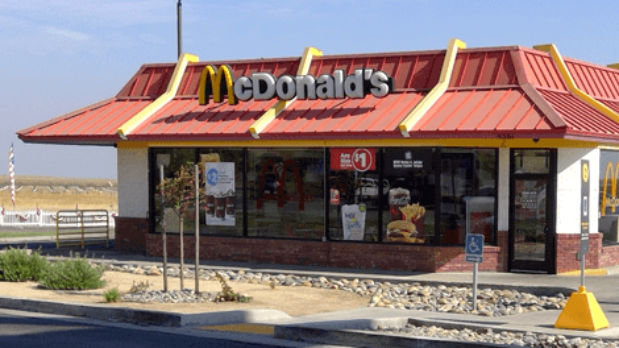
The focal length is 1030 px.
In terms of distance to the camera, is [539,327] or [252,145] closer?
[539,327]

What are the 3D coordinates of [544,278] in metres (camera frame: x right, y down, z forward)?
(4.97, 2.21, 21.35)

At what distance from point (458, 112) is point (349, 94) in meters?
3.20

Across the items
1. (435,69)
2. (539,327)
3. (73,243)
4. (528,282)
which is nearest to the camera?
(539,327)

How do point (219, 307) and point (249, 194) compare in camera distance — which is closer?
point (219, 307)

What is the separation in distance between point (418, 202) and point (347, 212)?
76.1 inches

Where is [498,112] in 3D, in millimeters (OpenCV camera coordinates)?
(4072, -1325, 21959)

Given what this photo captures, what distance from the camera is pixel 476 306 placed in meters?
17.1

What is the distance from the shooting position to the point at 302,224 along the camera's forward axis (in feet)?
82.9

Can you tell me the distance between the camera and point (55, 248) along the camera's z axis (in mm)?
31261

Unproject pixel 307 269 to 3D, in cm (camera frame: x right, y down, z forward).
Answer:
(-4, 224, 2406)

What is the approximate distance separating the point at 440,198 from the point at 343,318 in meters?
8.66

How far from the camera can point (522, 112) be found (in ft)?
70.8

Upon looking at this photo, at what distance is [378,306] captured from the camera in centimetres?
1780

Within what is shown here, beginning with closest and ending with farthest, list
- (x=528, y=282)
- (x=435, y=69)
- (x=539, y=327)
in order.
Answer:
(x=539, y=327)
(x=528, y=282)
(x=435, y=69)

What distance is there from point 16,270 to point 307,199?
23.8 ft

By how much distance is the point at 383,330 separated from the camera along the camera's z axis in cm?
1450

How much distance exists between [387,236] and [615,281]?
216 inches

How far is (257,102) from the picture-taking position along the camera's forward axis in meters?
26.5

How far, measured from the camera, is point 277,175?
25.7 metres

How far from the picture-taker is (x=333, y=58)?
1029 inches

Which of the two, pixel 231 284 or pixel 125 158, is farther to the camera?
pixel 125 158

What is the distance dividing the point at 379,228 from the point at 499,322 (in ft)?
30.0
